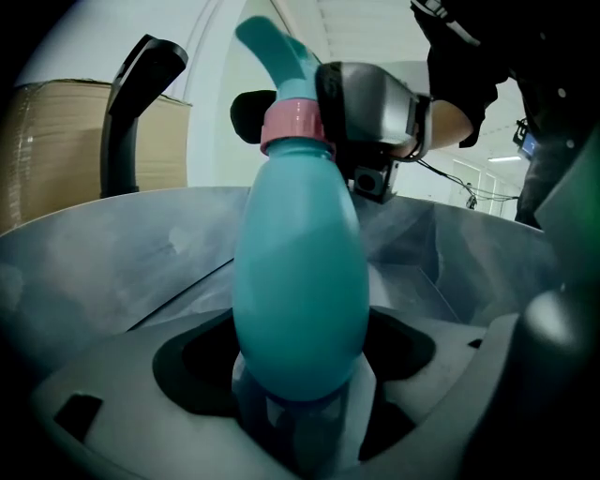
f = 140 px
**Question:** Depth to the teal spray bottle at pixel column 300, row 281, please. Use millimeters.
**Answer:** About 53 millimeters.

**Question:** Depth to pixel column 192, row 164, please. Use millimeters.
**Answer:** About 251 millimeters.

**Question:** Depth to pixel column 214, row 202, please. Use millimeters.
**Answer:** About 190 millimeters.

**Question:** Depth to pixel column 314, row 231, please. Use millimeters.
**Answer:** About 55 millimeters.

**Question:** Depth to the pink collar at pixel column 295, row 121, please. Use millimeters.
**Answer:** About 56 millimeters.

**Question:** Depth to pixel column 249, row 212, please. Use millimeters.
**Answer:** About 64 millimeters.

